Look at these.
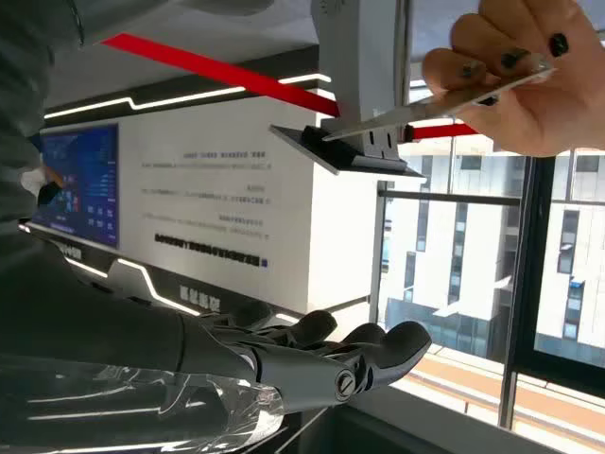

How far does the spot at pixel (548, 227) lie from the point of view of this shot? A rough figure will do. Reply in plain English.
Maybe 9 feet.
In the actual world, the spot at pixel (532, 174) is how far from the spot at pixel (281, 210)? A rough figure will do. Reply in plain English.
Straight line: 6 feet.
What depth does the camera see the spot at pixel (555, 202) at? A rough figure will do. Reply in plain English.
Estimated at 9 feet.
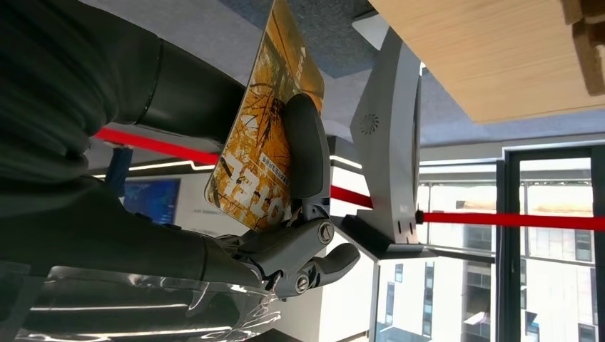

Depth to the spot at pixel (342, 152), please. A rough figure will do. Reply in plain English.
Approximately 10 feet.
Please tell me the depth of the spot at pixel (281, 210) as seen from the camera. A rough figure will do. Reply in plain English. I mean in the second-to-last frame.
Its depth is about 11 feet.
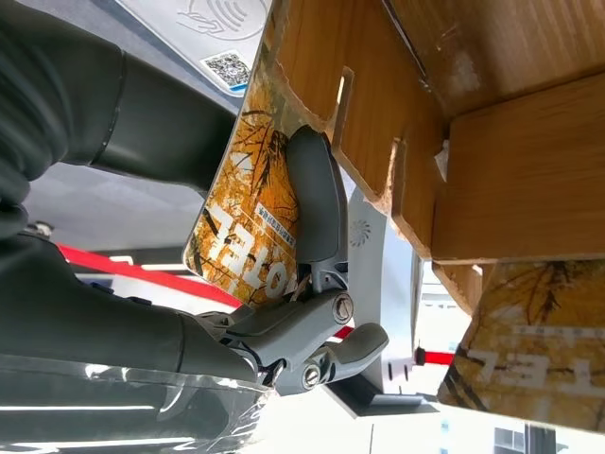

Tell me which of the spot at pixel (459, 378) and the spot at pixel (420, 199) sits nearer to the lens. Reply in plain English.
The spot at pixel (459, 378), I think.
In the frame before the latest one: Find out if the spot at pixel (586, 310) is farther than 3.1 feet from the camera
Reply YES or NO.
YES
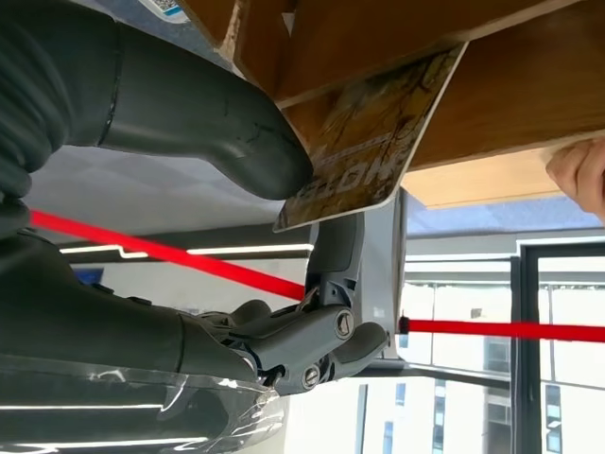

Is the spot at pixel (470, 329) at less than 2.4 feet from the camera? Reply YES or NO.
NO
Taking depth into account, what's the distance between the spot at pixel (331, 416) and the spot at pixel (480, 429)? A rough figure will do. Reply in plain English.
Around 4 feet.
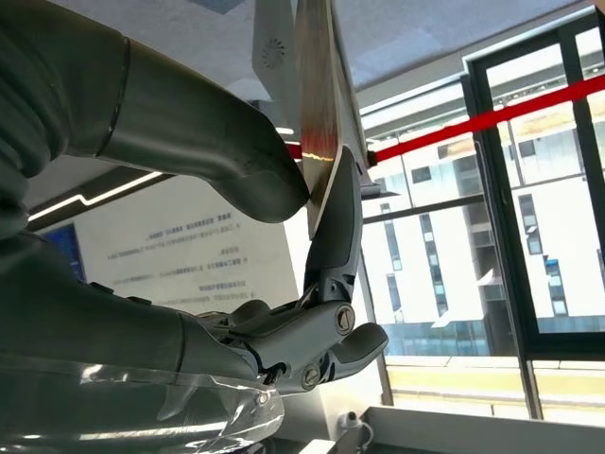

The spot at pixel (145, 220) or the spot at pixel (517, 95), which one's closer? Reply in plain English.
Pretty sure it's the spot at pixel (517, 95).
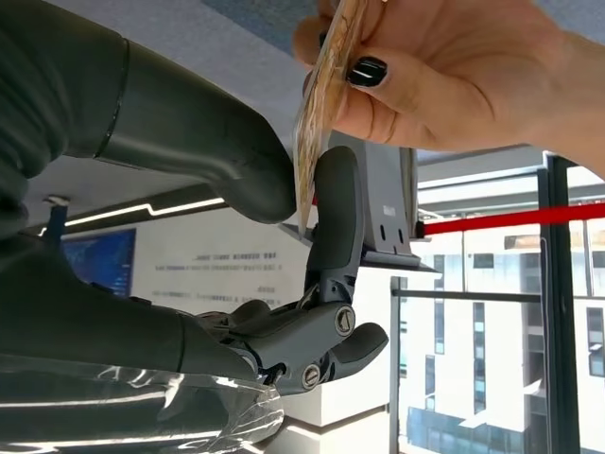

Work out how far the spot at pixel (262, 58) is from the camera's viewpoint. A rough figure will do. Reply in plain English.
It's about 7 feet away.
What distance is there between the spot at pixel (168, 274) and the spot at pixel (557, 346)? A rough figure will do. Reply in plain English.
It comes to 12 feet.
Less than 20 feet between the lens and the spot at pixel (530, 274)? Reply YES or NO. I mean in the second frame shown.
YES
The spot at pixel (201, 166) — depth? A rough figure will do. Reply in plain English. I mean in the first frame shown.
Roughly 13 feet from the viewpoint.
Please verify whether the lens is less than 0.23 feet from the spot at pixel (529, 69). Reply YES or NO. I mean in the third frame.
NO
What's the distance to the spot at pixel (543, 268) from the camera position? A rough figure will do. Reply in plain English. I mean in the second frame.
Around 8 feet.
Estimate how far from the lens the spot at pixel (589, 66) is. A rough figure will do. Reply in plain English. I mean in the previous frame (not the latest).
8 feet, roughly.
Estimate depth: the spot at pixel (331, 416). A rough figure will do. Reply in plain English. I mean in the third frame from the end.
It's roughly 10 feet from the lens.
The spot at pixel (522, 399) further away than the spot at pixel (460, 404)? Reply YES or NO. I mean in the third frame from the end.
NO
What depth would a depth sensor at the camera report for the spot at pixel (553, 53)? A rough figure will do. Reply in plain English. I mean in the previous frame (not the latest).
It's 9 feet away.
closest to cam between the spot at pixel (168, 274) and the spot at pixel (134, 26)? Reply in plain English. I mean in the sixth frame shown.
The nearer one is the spot at pixel (134, 26).
